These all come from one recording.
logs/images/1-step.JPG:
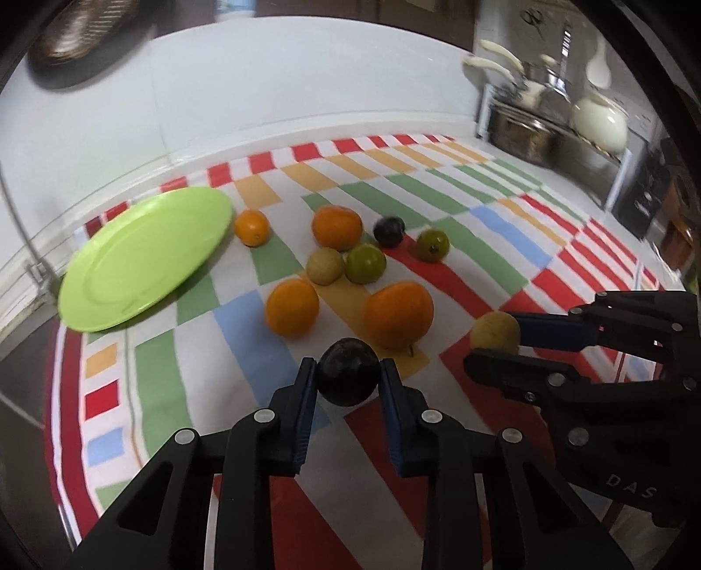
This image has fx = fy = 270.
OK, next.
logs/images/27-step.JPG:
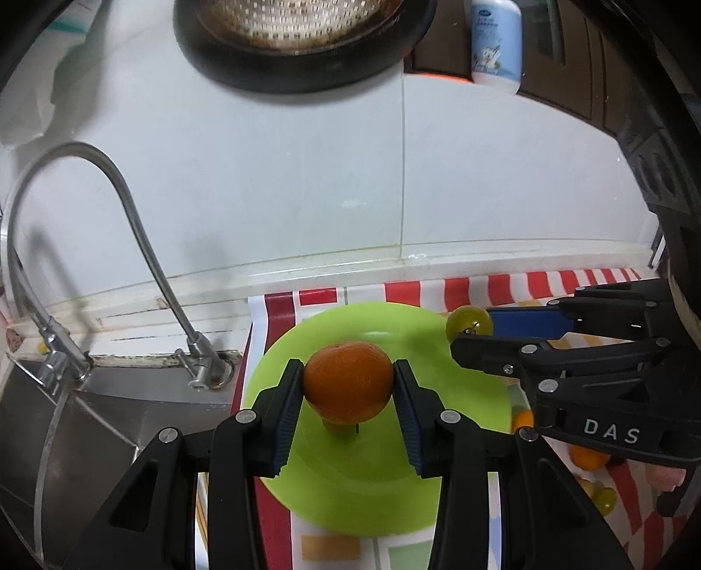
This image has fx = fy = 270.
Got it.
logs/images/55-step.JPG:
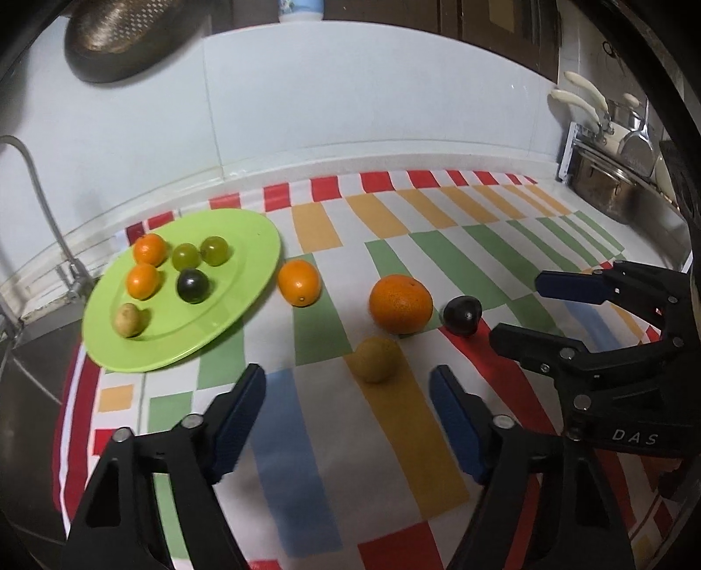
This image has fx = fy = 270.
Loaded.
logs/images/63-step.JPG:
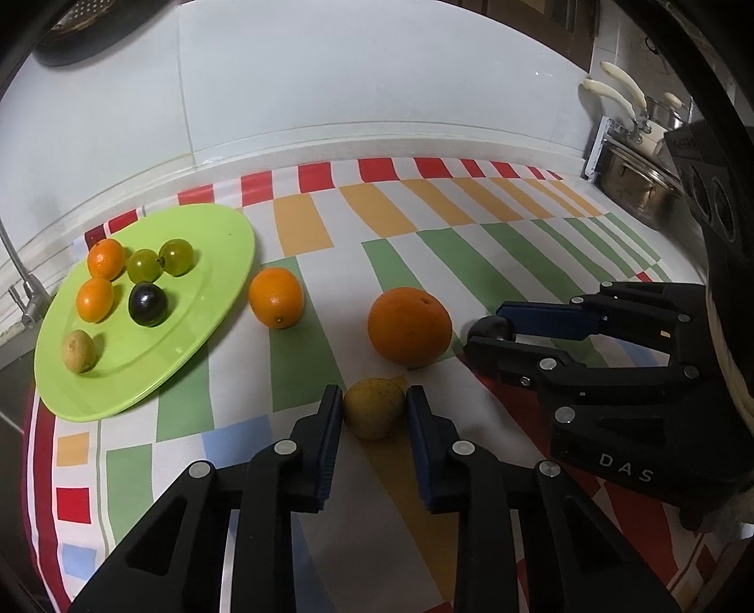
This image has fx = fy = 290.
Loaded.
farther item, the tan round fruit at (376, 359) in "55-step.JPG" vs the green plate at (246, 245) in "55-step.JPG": green plate
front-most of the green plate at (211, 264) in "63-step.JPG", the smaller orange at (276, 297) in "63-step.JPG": smaller orange
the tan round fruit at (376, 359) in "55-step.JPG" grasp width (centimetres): 3.1
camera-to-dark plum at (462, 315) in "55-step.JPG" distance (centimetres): 16.3
